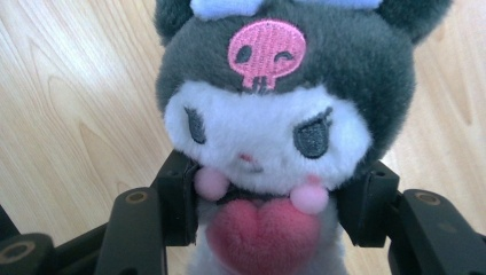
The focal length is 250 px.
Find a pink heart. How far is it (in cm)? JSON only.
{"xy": [264, 237], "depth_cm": 7.0}
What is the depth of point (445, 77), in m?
0.193
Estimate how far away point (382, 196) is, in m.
0.073
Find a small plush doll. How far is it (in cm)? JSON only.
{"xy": [285, 83], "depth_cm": 6.2}
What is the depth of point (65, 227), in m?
0.219
